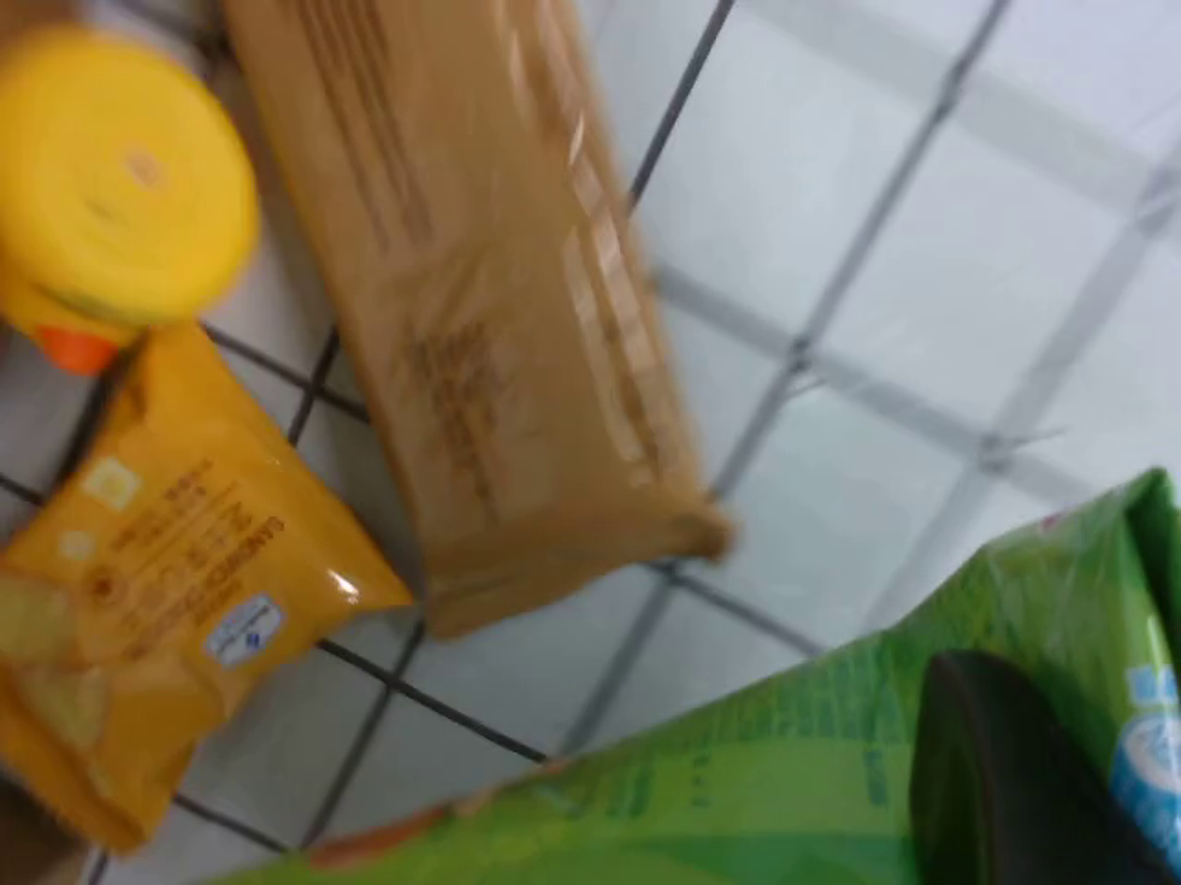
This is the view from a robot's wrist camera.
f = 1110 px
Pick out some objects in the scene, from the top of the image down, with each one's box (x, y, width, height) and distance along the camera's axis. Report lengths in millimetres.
- brown plastic package: [223, 0, 508, 636], 192 mm
- yellow bottle: [0, 28, 258, 346], 187 mm
- orange snack packet: [0, 324, 412, 528], 208 mm

